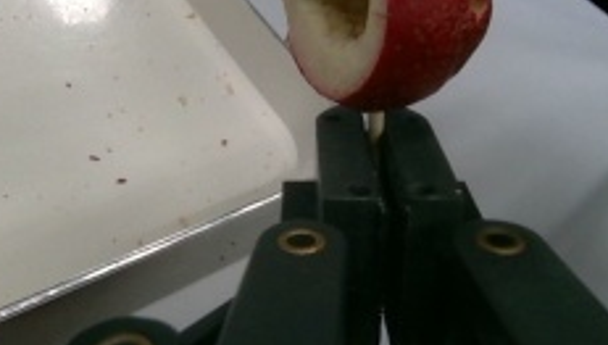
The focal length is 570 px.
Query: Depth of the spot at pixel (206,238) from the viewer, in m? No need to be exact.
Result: 0.16m.
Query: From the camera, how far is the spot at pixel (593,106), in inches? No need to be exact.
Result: 12in.
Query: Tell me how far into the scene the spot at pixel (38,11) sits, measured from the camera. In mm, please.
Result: 180mm.
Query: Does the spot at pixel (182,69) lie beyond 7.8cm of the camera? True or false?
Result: True.
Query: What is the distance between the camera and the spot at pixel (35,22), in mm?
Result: 177mm.
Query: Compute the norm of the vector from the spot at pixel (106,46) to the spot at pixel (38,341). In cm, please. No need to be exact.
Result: 10cm.
